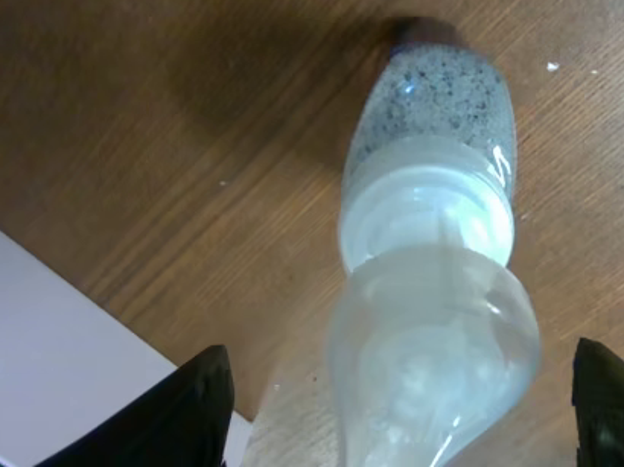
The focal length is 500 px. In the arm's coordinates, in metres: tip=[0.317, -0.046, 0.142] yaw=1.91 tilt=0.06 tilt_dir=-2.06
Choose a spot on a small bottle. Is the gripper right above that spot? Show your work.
Small bottle: at (436, 347)
Where the gripper would land: (384, 372)
Error right in the picture ≈ 0.009 m
Error up in the picture ≈ 0.018 m
Picture right, in the arm's axes = (cos(yaw), sin(yaw)) = (cos(1.91), sin(1.91)) = (-0.333, 0.943)
Picture up, in the arm's axes = (-sin(yaw), cos(yaw)) = (-0.943, -0.333)
Move = error right × picture right + error up × picture up = 0.009 × (-0.333, 0.943) + 0.018 × (-0.943, -0.333) = (-0.020, 0.002) m
New position = tip + move = (0.317, -0.046) + (-0.020, 0.002) = (0.297, -0.044) m
Length of the move = √((-0.020)² + 0.002²) = 0.02010 m
Lined up (within 0.02 m)? 0.02010 ≥ 0.02, so no
